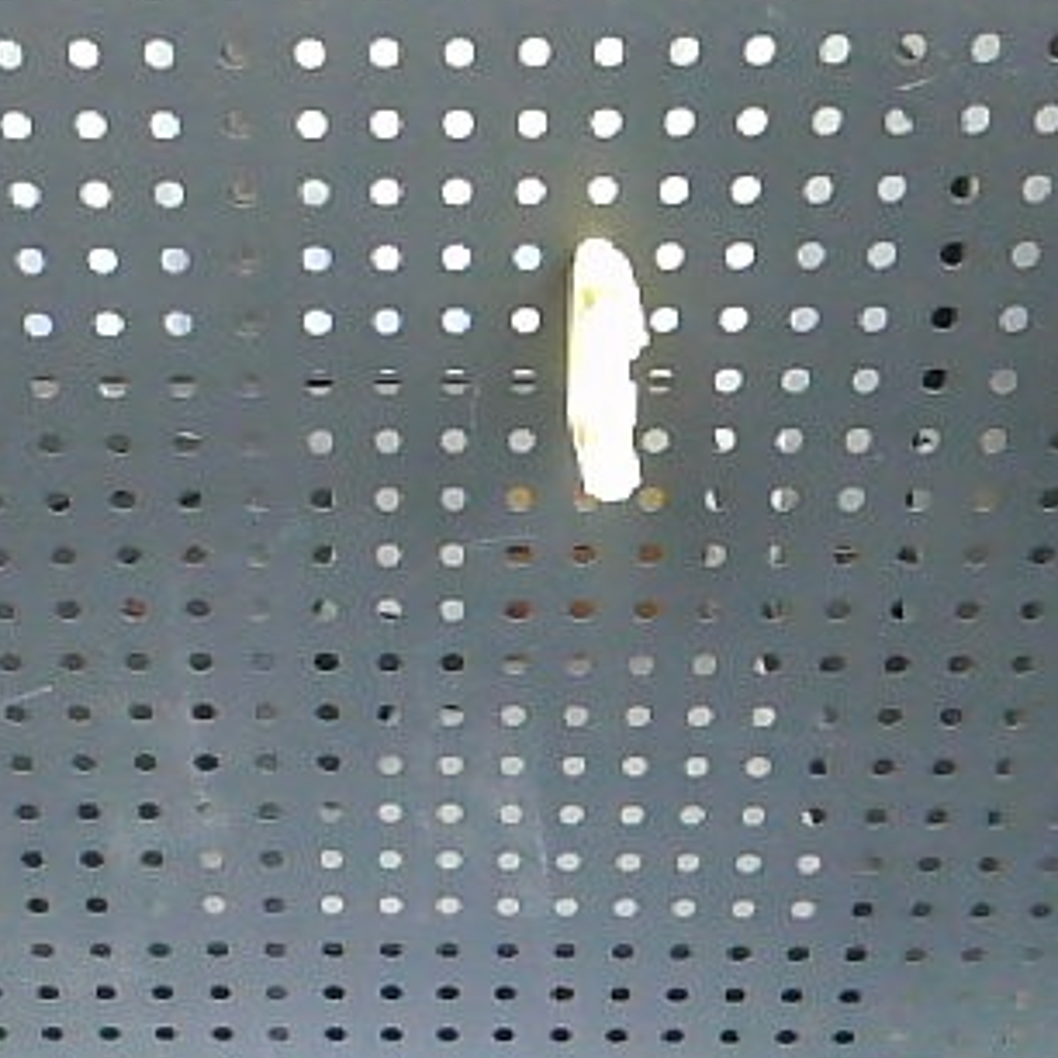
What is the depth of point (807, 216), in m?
0.373
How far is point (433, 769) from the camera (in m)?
0.440
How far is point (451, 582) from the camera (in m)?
0.417
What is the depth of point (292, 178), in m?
0.371
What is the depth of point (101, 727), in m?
0.437
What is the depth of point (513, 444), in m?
0.403
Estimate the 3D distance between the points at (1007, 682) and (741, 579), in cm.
7.8
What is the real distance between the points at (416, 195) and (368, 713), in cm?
14.0
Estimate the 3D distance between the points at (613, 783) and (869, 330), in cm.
13.8
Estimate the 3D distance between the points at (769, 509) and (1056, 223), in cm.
9.2
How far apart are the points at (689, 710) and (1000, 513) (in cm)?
9.1
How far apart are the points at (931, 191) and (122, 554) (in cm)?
20.6
